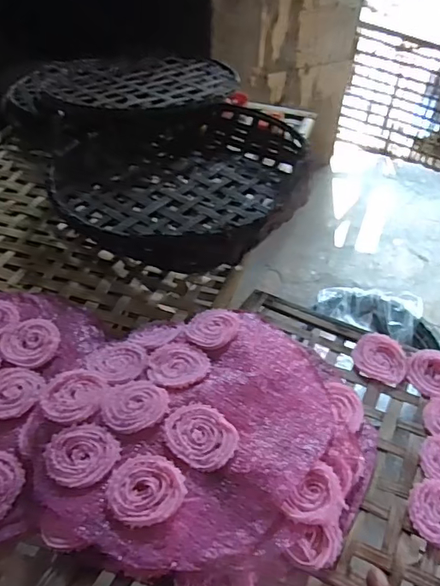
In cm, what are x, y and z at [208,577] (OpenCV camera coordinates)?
(-1.1, 27.5, 45.4)

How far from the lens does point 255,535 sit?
473mm

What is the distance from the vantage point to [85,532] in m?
0.466

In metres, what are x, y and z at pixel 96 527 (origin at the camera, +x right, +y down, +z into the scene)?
(-0.120, 0.229, 0.469)

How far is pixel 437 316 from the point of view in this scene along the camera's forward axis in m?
1.827

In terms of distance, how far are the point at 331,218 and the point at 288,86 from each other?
55.9cm

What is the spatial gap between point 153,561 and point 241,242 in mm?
448

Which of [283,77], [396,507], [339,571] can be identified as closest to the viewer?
[339,571]

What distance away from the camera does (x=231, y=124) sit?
102.2 centimetres

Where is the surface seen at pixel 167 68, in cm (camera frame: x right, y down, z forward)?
(-11.6, -49.7, 116.1)

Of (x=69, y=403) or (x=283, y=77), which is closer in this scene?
(x=69, y=403)

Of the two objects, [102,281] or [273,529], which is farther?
[102,281]

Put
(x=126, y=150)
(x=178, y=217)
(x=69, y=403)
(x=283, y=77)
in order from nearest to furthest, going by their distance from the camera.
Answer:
1. (x=69, y=403)
2. (x=178, y=217)
3. (x=126, y=150)
4. (x=283, y=77)

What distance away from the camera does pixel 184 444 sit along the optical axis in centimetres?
52.7

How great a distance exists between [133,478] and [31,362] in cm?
23.7

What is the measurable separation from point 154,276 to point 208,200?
19.6 cm

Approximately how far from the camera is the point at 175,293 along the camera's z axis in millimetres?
759

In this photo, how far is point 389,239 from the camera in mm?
2137

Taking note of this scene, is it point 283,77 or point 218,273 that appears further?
point 283,77

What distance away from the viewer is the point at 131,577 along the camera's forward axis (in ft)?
1.490

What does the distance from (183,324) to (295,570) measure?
0.337m

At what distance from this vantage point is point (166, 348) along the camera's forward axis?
0.637 m

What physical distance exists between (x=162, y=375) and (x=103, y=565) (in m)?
0.217
